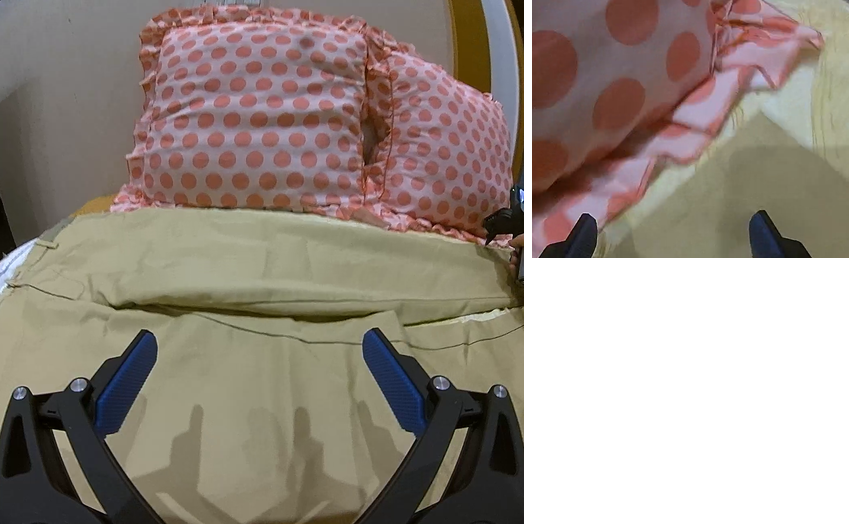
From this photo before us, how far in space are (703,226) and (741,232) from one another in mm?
17

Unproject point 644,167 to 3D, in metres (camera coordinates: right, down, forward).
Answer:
(-0.023, 0.019, 0.129)

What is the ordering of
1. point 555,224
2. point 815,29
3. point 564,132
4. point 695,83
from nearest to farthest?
1. point 564,132
2. point 555,224
3. point 695,83
4. point 815,29

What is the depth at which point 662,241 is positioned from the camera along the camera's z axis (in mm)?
112

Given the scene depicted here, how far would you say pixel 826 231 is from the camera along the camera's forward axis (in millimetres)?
106

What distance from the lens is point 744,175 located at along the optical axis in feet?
0.416

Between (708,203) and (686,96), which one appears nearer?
(708,203)

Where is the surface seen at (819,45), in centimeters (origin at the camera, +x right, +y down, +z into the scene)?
(9.4, -6.2, 17.1)

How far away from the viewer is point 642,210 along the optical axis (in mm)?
121

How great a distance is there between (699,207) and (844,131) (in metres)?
0.093

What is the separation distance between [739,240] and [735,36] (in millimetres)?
126

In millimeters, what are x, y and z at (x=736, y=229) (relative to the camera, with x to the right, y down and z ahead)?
(21, 45, 112)

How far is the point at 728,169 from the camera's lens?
12.9 cm

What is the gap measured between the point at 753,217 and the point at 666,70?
0.249 ft

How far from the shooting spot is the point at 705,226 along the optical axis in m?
0.114

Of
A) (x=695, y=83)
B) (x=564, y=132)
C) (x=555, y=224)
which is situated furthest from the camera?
(x=695, y=83)

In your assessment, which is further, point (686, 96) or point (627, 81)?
point (686, 96)

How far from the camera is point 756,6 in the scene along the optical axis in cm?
18.8

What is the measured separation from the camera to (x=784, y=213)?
0.114 meters

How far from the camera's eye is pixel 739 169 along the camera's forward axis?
12.9 centimetres

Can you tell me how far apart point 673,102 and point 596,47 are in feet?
0.185

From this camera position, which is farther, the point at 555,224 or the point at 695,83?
the point at 695,83

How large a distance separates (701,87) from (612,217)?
0.274 ft
